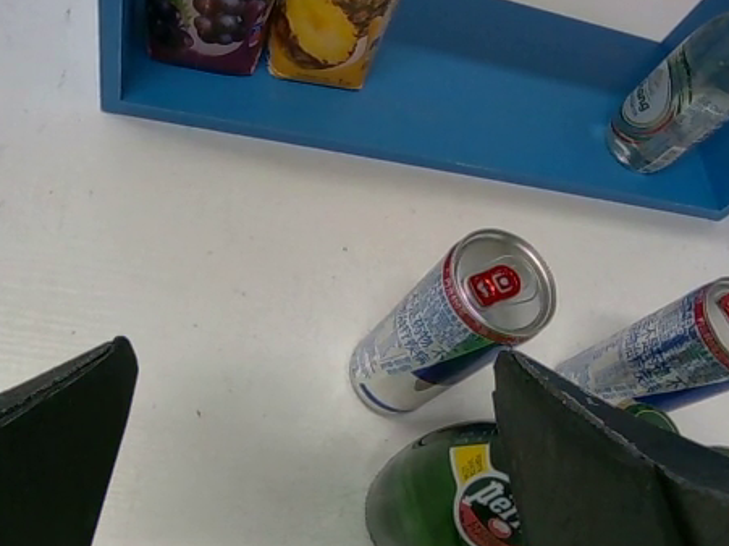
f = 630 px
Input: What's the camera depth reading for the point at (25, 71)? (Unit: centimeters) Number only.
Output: 39.2
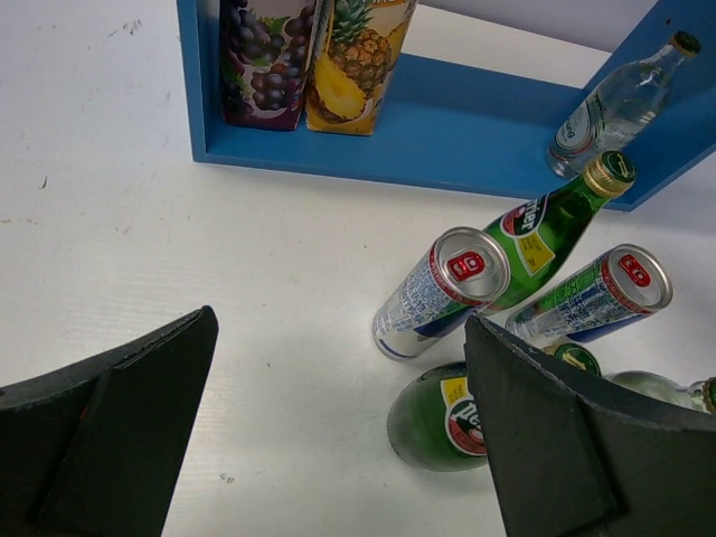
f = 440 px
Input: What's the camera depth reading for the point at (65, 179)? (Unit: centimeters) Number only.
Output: 36.9
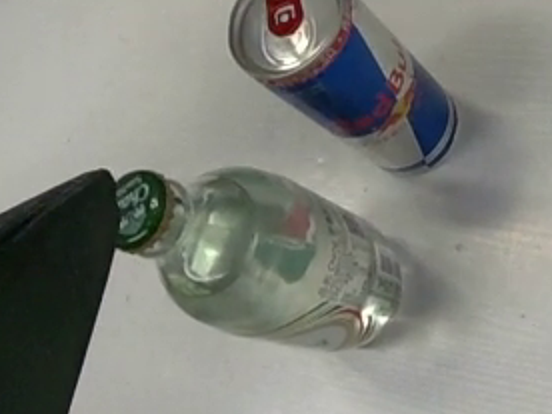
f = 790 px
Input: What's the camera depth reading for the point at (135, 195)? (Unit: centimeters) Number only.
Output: 26.7
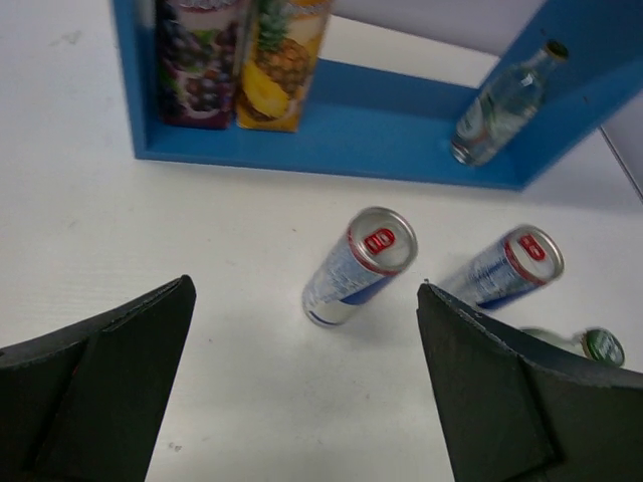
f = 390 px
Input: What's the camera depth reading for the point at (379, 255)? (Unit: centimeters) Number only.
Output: 27.2
